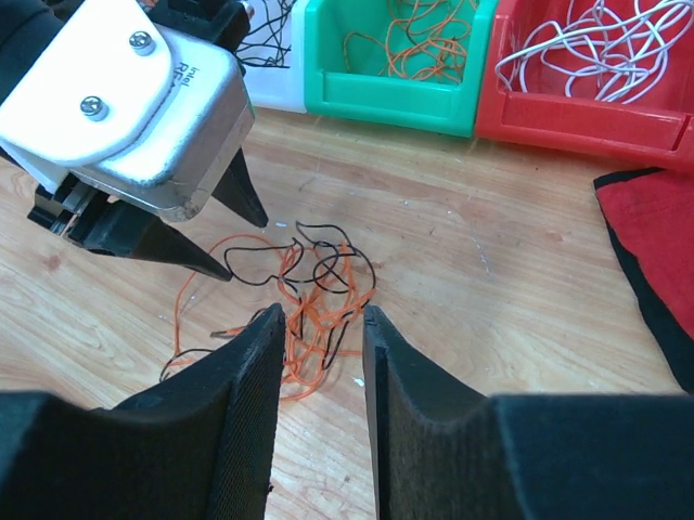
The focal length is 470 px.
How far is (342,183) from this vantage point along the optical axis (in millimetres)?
331

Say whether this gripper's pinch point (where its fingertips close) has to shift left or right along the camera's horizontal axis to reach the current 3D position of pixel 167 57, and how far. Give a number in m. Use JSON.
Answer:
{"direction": "left", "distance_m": 0.034}

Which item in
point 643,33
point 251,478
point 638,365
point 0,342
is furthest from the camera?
point 0,342

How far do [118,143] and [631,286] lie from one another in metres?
0.25

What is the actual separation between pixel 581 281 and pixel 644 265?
0.03 meters

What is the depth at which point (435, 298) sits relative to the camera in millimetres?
275

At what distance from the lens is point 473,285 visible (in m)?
0.27

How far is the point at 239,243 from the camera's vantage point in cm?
33.2

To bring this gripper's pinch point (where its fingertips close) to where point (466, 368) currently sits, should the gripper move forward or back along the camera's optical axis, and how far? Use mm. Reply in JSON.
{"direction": "forward", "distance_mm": 104}

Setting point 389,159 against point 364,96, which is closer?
point 364,96

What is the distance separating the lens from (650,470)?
0.03m

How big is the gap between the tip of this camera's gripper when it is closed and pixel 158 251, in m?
0.09

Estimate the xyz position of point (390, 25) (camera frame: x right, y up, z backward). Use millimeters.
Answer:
(35, 190, -374)

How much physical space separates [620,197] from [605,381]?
0.10m

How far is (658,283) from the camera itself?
0.773ft

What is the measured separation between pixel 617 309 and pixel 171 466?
0.25 meters

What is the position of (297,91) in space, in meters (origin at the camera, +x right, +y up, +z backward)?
(-0.035, 0.119, -0.327)

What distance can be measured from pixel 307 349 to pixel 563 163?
7.74 inches

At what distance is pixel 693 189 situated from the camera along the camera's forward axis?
0.25 m

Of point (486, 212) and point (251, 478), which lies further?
point (486, 212)

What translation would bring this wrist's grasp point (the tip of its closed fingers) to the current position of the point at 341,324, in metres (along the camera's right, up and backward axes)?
(0.003, -0.020, -0.134)

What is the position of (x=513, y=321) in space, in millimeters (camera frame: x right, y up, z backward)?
(92, -34, -257)

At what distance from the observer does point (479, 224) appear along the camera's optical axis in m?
0.29

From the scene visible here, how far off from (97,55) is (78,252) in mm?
308

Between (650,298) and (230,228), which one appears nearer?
(650,298)

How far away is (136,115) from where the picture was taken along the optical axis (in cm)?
10.4

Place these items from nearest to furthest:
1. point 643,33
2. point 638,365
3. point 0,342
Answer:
point 638,365
point 643,33
point 0,342
